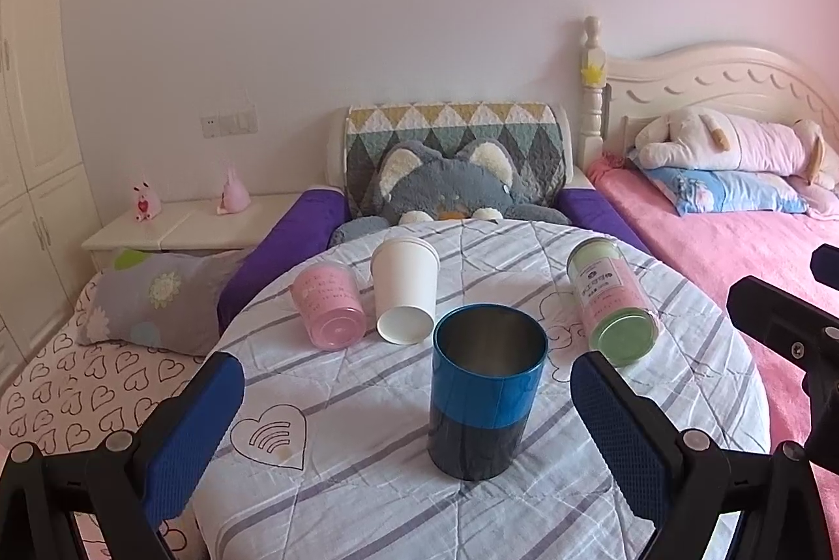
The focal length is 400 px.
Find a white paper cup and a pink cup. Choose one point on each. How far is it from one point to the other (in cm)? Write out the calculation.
White paper cup: at (404, 265), depth ≈ 38.7 cm
Pink cup: at (324, 292), depth ≈ 35.9 cm
Difference in the image plane ≈ 7.6 cm
Depth difference = 38.7 - 35.9 = 2.8 cm
Distance = √(difference in the image plane² + depth difference²) = √(7.6² + 2.8²) = 8.1 cm
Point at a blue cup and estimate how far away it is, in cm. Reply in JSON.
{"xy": [491, 350], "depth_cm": 24.4}
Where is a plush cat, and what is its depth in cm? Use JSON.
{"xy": [418, 185], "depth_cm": 105.0}
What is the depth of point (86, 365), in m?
0.881
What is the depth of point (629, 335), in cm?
29.5
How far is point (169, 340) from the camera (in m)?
0.947
